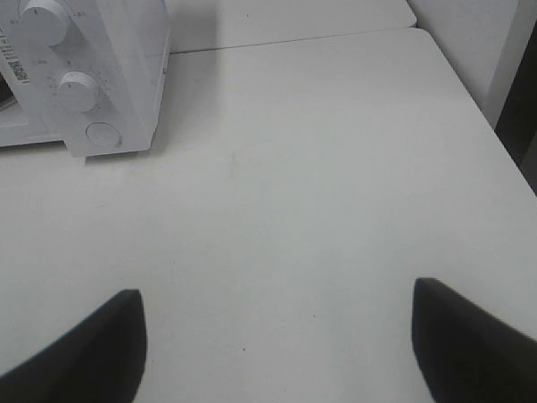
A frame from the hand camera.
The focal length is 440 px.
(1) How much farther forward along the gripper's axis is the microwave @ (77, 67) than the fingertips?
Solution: Roughly 36.0 cm.
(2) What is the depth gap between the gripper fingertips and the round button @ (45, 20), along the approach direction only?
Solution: Roughly 32.1 cm.
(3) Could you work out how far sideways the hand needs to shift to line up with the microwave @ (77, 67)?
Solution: Left: 18.4 cm.
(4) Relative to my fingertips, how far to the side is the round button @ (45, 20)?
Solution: Left: 19.0 cm.
